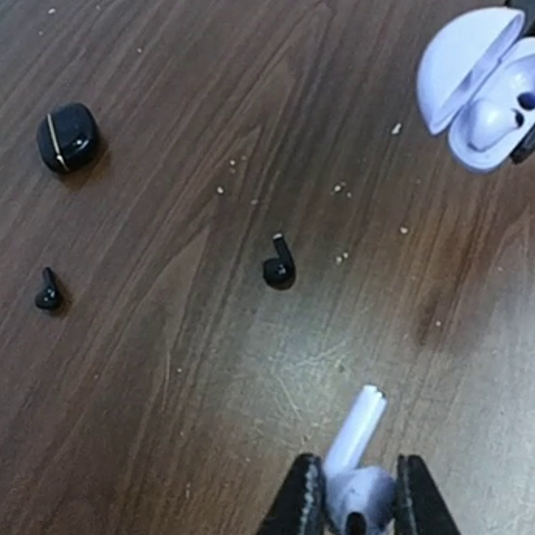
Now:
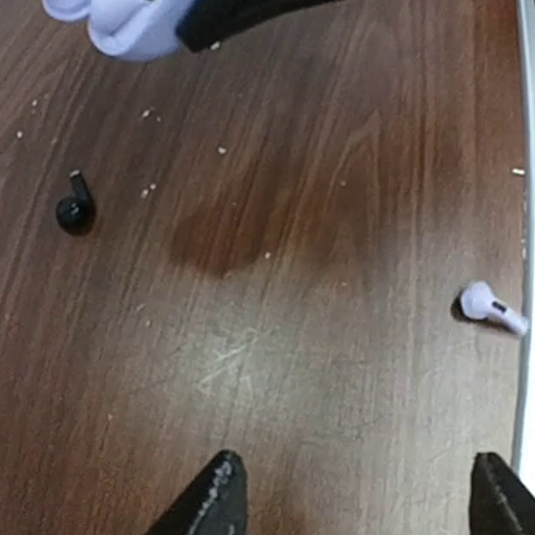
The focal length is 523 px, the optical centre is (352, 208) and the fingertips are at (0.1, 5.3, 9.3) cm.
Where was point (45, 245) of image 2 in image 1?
[250, 295]
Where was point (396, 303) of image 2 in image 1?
[531, 370]
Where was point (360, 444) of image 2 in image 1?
[492, 476]
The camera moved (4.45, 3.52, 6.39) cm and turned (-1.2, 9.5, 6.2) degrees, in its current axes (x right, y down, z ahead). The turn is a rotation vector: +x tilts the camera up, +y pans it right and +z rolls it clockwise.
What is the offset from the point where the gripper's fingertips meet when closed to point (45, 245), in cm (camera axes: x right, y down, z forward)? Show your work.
In image 1: (250, 295)
Lens distortion: too large to triangulate
Depth by eye ≈ 22.0 cm
Right of the camera ≈ -14.7 cm
Down from the camera ≈ 1.8 cm
From the fingertips = (right, down, depth) - fingertips = (-14.7, 1.8, 22.0) - (0.1, 5.3, 9.3) = (-14.8, -3.5, 12.7) cm
Would the fingertips close on that exact spot? no
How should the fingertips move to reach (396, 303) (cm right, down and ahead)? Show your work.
In image 1: (531, 370)
Lens distortion: too large to triangulate
Depth by eye ≈ 22.5 cm
Right of the camera = (x - centre x) × depth / focal length = (396 - 352) × 22.5 / 523 = 1.9 cm
Down from the camera = (y - centre y) × depth / focal length = (303 - 208) × 22.5 / 523 = 4.1 cm
From the fingertips = (right, down, depth) - fingertips = (1.9, 4.1, 22.5) - (0.1, 5.3, 9.3) = (1.8, -1.2, 13.2) cm
Would the fingertips close on that exact spot? no
